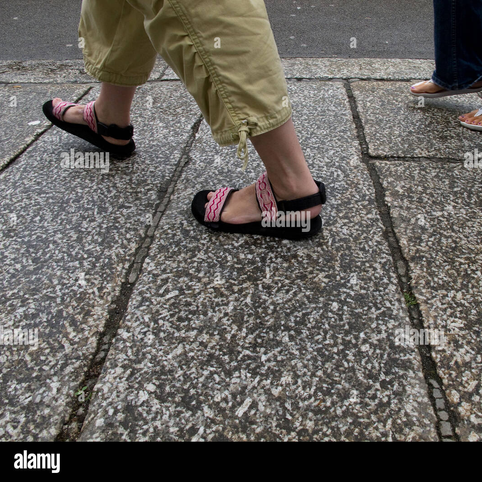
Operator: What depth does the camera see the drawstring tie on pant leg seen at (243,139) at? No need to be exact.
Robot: I'd estimate 33 inches.
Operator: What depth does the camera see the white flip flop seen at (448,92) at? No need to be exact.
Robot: I'd estimate 61 inches.
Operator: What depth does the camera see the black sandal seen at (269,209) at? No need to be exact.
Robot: I'd estimate 40 inches.
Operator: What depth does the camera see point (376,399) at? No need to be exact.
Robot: I'd estimate 30 inches.
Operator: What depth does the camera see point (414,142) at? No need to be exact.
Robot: I'd estimate 54 inches.
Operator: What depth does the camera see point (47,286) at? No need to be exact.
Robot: I'd estimate 37 inches.
